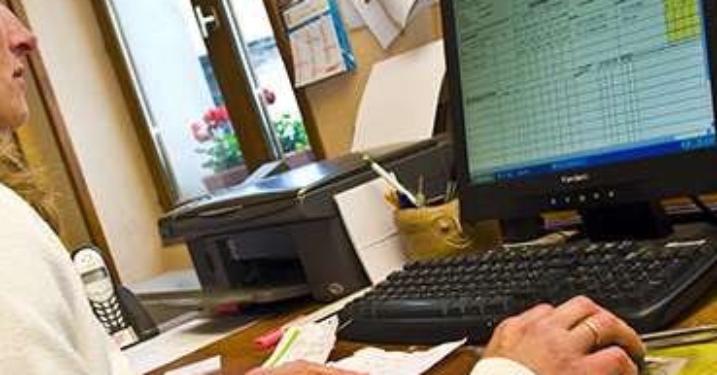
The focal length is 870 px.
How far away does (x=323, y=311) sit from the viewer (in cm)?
122

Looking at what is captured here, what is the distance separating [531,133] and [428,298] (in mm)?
272

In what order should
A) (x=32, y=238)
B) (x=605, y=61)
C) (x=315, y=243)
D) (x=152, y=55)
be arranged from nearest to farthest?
1. (x=32, y=238)
2. (x=605, y=61)
3. (x=315, y=243)
4. (x=152, y=55)

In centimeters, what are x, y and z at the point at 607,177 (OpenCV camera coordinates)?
(27, -1, 99)

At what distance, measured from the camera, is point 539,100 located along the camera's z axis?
1.08 m

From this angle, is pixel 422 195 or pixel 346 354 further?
pixel 422 195

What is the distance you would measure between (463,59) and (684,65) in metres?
0.32

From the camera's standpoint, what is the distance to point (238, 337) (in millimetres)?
1283

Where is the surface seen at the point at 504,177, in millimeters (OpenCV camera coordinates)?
(182, -12, 1125)

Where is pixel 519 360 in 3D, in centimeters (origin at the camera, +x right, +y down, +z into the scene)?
(12, 13, 67)

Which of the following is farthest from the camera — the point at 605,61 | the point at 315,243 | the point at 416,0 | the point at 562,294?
the point at 416,0

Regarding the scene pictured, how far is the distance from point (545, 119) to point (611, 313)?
39 centimetres

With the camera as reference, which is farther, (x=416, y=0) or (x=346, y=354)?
(x=416, y=0)

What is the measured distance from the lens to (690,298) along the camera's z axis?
781 mm

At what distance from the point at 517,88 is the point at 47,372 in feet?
2.36

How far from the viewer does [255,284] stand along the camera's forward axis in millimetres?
1439

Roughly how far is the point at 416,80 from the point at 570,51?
0.50 meters

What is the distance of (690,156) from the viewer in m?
0.91

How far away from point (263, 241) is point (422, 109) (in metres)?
0.35

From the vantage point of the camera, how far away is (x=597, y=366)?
0.65 meters

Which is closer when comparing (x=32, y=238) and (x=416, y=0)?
(x=32, y=238)

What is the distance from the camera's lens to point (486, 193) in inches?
45.3

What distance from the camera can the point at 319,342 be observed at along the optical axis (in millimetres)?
1015
